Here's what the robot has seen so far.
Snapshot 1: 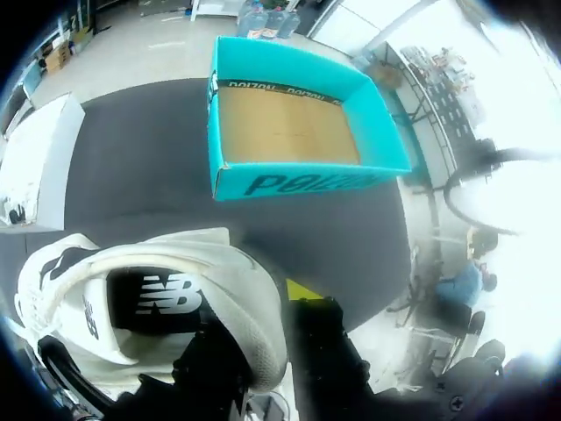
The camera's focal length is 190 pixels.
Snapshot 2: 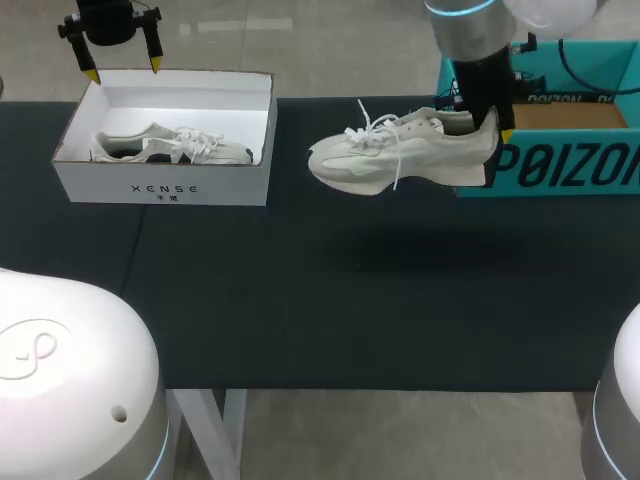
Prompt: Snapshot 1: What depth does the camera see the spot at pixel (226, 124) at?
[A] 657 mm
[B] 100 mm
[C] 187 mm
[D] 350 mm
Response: D

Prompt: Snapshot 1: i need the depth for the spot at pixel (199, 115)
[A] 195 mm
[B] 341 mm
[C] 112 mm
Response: B

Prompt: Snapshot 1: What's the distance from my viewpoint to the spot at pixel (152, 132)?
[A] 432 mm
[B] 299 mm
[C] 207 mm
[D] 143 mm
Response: B

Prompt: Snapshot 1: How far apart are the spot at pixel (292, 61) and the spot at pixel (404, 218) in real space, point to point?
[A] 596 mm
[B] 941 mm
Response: A

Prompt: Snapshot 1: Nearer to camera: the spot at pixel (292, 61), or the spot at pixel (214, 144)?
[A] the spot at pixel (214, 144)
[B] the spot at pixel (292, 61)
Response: A

